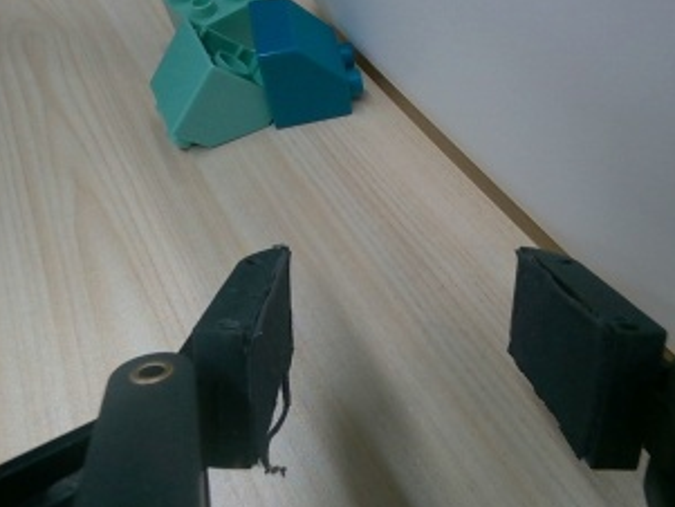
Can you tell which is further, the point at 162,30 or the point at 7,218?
the point at 162,30

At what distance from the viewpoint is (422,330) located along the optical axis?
13.5cm

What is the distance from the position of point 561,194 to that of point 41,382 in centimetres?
14.9

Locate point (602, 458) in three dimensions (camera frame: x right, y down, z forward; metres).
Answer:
(0.040, 0.031, 0.071)

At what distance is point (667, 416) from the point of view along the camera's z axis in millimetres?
63

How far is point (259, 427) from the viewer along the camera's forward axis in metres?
0.07

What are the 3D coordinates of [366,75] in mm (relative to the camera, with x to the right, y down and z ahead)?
(12, -70, 191)

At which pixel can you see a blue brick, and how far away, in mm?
(301, 59), 157 mm

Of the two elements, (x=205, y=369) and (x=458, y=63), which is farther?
(x=458, y=63)

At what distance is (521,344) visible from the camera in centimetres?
8.9

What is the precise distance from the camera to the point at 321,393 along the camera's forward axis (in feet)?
0.42

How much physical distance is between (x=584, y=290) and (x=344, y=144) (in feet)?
0.38

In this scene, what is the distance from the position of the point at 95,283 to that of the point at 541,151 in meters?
0.14

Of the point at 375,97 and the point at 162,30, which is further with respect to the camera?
the point at 162,30

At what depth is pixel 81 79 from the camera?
0.677 feet

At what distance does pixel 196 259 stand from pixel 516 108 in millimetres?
103

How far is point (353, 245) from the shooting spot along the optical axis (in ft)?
0.50

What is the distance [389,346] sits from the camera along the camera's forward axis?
0.439 ft
